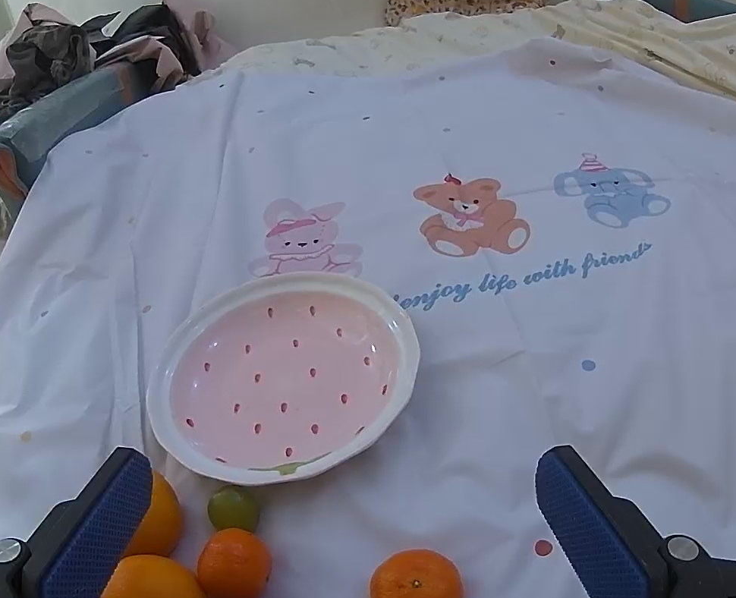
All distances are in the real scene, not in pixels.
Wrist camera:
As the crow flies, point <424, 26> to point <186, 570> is 125.2 centimeters.
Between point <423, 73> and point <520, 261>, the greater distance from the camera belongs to point <423, 73>.
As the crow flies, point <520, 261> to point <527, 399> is 14.4 centimeters.
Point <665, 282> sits 33.6 centimeters from the camera.
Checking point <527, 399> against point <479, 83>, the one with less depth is point <527, 399>.
